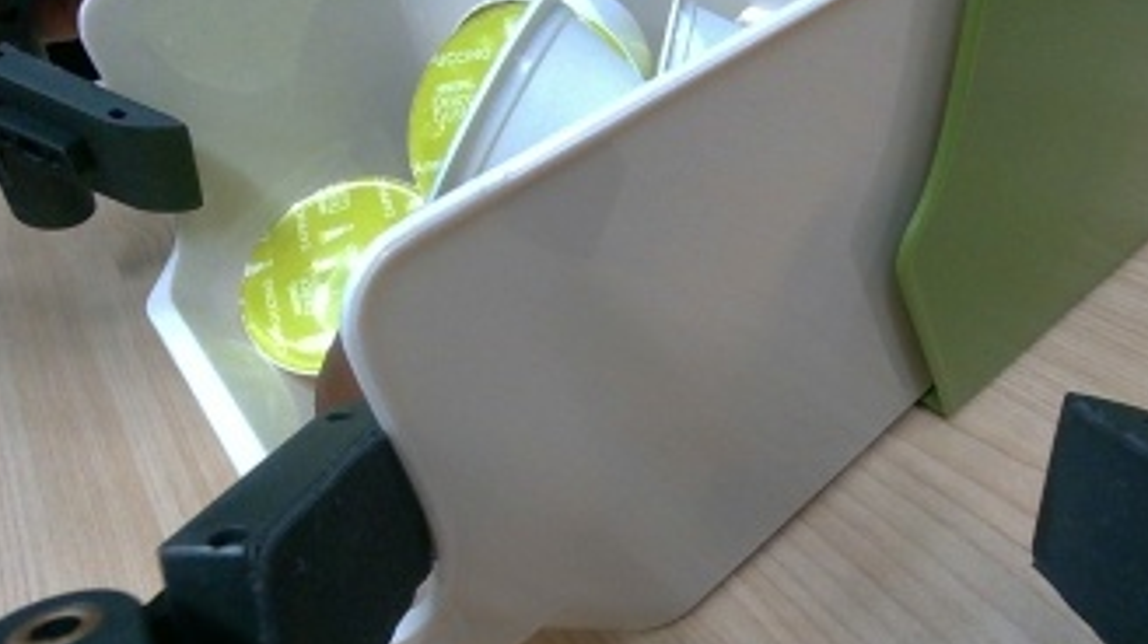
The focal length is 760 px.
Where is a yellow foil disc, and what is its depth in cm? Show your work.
Pixel: (309, 250)
Edges: (260, 351), (364, 180)
Apparent size = sqrt((364 - 260)^2 + (351 - 180)^2) = 200 px
Actual size: about 4.7 cm
Distance from the camera = focal length * actual size / apparent size = 760 * 4.7 / 200 = 17.9 cm
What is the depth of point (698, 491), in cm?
13.2
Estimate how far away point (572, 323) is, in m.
0.086
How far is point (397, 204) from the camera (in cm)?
18.0
